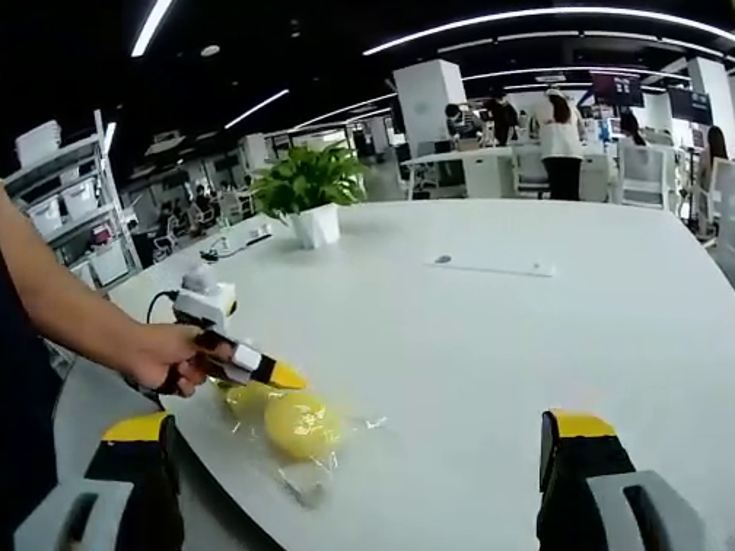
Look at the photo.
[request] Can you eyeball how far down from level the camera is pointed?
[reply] about 23 deg
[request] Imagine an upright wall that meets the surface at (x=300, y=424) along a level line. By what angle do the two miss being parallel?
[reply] about 82 deg
